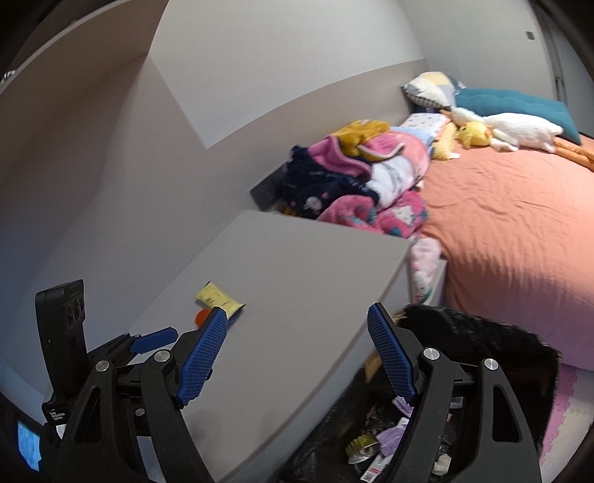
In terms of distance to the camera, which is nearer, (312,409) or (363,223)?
(312,409)

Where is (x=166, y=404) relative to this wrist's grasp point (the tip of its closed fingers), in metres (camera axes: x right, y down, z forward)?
(-0.043, 0.012, -0.078)

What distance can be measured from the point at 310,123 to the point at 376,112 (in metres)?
0.534

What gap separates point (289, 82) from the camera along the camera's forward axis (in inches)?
25.39

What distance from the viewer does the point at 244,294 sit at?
0.397 m

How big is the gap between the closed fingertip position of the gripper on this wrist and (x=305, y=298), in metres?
0.206

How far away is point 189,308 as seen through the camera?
43.9 cm

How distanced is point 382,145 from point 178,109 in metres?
0.663

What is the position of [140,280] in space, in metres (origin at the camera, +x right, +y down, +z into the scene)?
(-0.417, 0.081, 0.497)

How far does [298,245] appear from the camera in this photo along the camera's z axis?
1.410 ft

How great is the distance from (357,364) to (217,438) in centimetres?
22.4

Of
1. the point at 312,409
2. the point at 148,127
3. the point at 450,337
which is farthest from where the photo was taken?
the point at 148,127

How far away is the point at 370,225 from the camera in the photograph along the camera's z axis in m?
0.532

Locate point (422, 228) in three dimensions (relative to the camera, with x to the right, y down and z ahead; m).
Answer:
(0.402, -0.070, 0.658)

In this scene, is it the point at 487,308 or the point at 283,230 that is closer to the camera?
the point at 283,230

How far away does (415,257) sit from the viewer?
583mm

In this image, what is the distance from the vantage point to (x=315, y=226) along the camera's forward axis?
451mm

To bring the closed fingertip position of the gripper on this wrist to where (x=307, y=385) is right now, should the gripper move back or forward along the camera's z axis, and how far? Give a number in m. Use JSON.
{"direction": "forward", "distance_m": 0.103}

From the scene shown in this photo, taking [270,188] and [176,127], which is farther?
[270,188]

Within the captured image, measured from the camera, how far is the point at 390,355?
3.34 inches

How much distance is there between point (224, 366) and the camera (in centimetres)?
29.7

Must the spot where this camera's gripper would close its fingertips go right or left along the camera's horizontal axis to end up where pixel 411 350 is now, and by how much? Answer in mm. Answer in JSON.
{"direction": "right", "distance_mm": 45}

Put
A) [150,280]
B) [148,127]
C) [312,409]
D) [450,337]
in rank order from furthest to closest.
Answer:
[150,280], [148,127], [450,337], [312,409]

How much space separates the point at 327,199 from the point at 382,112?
0.906 metres

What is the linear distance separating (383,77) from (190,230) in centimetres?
135.1

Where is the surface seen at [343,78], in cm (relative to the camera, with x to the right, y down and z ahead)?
(20.8, -78.4, 80.7)

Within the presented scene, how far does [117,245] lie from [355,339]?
1.847 feet
